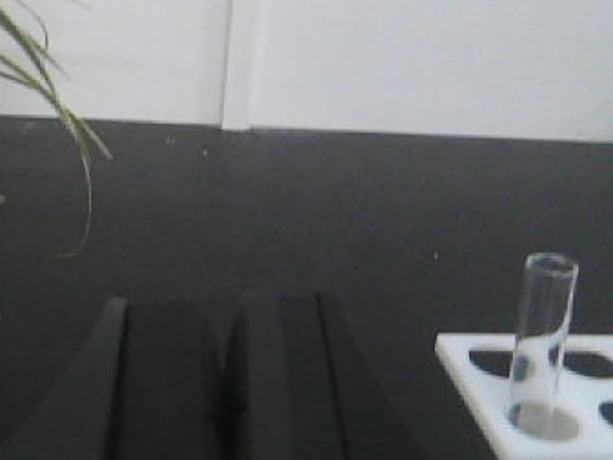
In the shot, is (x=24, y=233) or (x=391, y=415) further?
(x=24, y=233)

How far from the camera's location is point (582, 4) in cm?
88.1

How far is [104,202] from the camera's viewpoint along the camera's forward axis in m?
0.652

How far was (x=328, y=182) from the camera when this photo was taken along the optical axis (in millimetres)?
744

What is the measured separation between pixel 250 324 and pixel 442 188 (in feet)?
2.209

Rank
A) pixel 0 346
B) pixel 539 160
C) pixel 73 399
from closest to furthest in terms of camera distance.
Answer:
pixel 73 399 → pixel 0 346 → pixel 539 160

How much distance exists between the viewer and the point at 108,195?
663 mm

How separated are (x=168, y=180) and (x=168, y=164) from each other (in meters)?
0.038

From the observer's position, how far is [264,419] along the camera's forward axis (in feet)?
0.299

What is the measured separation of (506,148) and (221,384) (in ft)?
2.671

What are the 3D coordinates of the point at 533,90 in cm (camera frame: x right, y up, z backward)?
(22.4, 14.0, -90.8)

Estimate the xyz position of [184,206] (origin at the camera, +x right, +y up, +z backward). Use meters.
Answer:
(-0.090, 0.017, -0.663)

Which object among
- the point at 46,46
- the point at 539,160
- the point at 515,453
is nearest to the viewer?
the point at 515,453

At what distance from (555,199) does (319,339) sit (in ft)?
2.304

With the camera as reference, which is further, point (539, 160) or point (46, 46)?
point (539, 160)

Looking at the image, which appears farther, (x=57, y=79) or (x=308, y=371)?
(x=57, y=79)

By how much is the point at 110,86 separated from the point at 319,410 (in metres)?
0.761

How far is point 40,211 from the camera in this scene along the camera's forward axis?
62.1 centimetres

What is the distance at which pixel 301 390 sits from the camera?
3.78 inches

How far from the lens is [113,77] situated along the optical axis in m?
0.813

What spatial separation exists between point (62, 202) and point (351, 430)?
1.912ft

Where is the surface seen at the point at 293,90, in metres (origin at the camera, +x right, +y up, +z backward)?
(-0.012, 0.134, -0.856)

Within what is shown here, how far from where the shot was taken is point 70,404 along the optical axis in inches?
3.60
